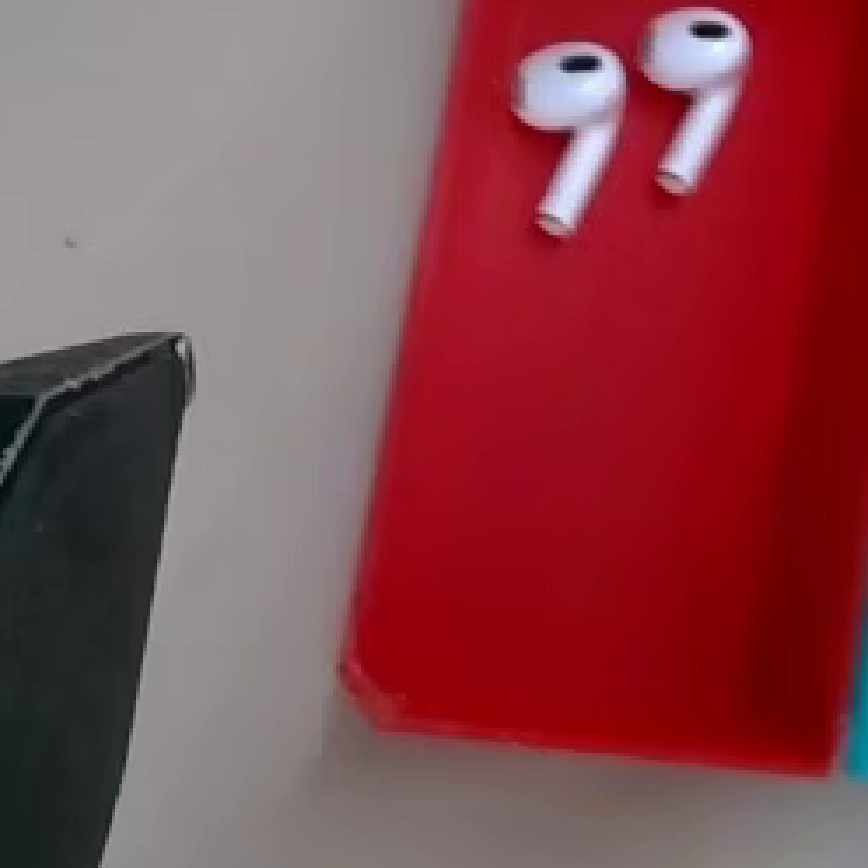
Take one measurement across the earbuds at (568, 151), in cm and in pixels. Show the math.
Physical size ≈ 3.1 cm
Edge pixels: (568, 43), (568, 232)
Size in the image = 232 - 43 = 189 px
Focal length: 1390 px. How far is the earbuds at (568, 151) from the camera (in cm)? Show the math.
Distance from the camera = focal length * physical size / size in the image = 1390 * 3.1 / 189 = 22.8 cm
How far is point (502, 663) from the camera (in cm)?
22.6
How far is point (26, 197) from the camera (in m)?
0.216
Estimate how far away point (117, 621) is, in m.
0.084
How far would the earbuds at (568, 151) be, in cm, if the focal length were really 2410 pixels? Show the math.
Distance from the camera = focal length * physical size / size in the image = 2410 * 3.1 / 189 = 39.5 cm
